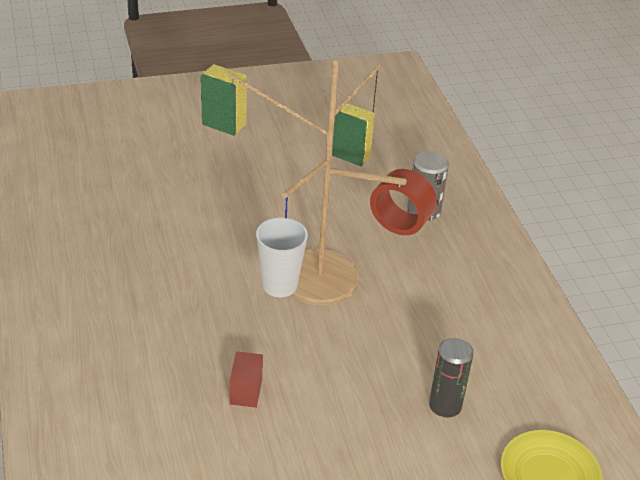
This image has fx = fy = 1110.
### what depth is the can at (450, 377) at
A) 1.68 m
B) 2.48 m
A)

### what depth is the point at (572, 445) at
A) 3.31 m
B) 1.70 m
B)

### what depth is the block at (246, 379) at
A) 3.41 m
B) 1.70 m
B)

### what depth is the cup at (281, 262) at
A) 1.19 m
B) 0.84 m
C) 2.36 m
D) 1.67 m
D)

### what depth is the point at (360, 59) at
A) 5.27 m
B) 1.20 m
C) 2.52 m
C)

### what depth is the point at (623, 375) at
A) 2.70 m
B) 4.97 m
A)

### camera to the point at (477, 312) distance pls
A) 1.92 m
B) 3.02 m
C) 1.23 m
A)

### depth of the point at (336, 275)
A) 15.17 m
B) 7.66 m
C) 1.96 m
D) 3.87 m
C)

